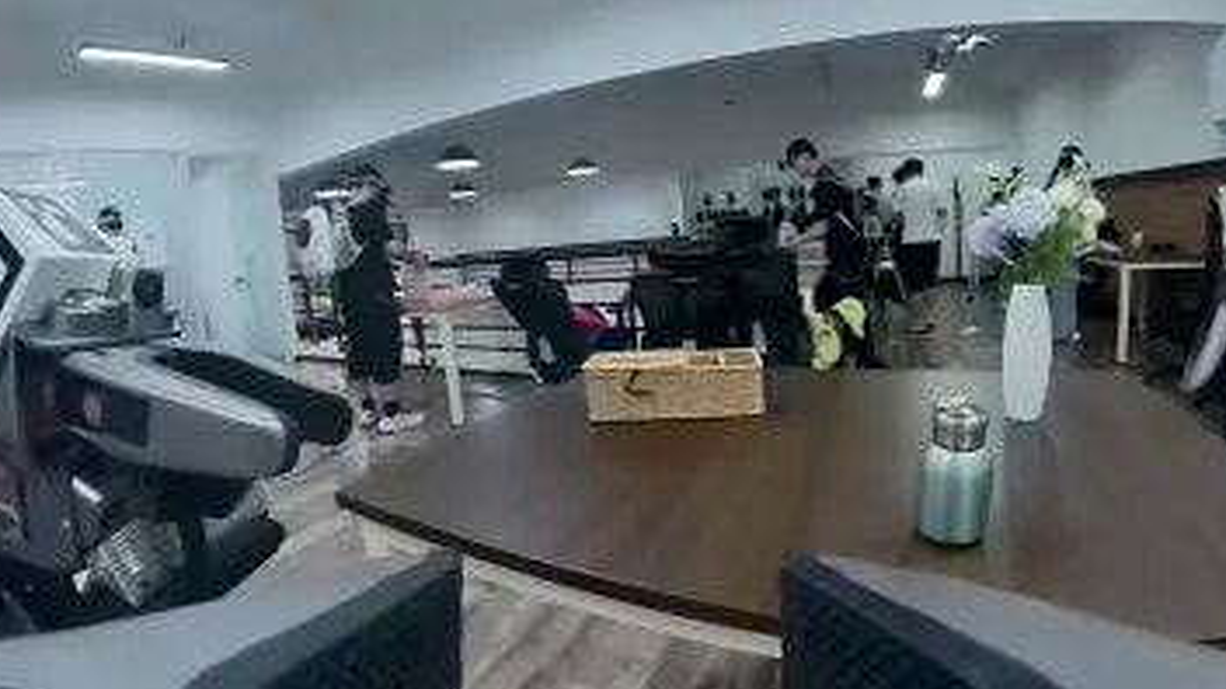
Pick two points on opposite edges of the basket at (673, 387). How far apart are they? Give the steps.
Actual span ~ 29.9 cm
Edge pixels: (587, 388), (761, 382)
Span in the image = sqrt((761 - 587)**2 + (388 - 382)**2) = 174 px
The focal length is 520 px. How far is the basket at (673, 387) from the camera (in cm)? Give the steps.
Distance from the camera = focal length * actual span / span in the image = 520 * 29.9 / 174 = 89.4 cm
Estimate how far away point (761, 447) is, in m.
0.744
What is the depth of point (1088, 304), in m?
4.065
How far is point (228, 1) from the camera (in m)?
3.787
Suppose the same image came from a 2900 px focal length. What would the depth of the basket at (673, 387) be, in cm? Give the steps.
Distance from the camera = focal length * actual span / span in the image = 2900 * 29.9 / 174 = 498.3 cm
